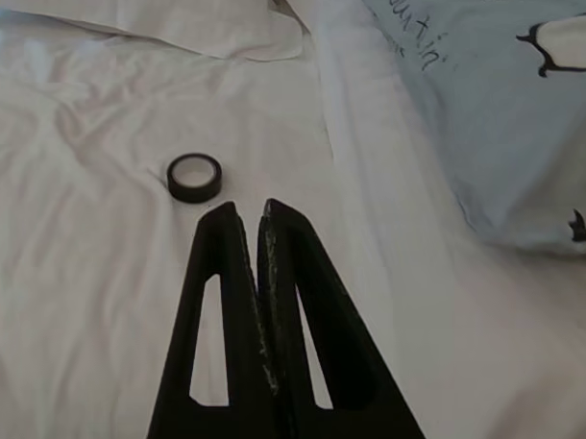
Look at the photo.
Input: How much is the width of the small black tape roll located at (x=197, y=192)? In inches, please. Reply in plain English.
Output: Side to side, the width of the small black tape roll located at (x=197, y=192) is about 2.2 inches.
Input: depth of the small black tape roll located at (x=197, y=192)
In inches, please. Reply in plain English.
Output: The distance between the lens and the small black tape roll located at (x=197, y=192) is 23.8 inches.
